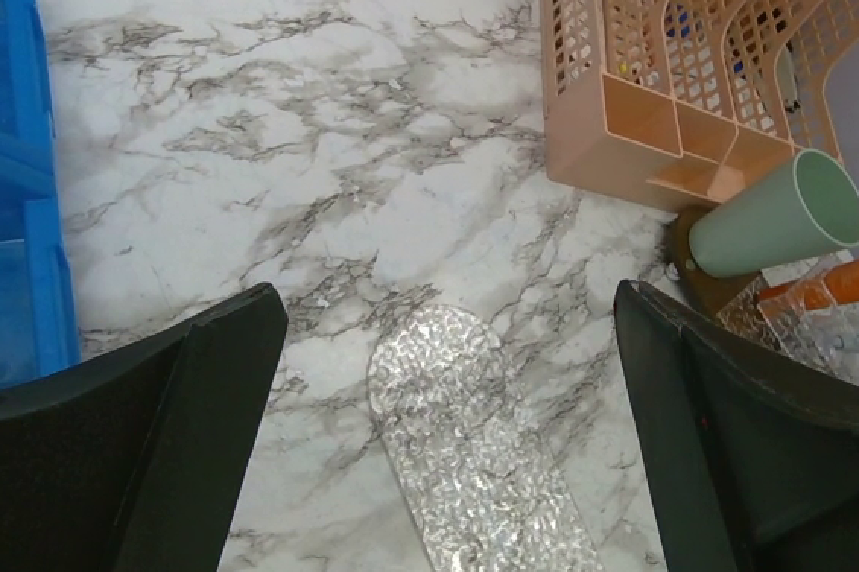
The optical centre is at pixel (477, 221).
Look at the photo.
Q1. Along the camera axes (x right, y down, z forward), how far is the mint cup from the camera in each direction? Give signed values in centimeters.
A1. (24.9, -0.7, 45.2)

